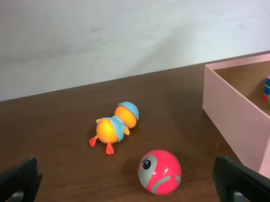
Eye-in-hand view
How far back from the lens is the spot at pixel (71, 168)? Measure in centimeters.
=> 31.9 centimeters
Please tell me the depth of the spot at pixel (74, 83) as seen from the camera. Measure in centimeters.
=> 62.2 centimeters
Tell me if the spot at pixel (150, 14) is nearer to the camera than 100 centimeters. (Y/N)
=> Y
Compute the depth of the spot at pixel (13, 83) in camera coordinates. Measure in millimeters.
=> 597 millimeters
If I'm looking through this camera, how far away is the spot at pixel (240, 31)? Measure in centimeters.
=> 59.7 centimeters
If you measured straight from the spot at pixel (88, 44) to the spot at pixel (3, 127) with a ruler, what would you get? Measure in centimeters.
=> 33.6 centimeters
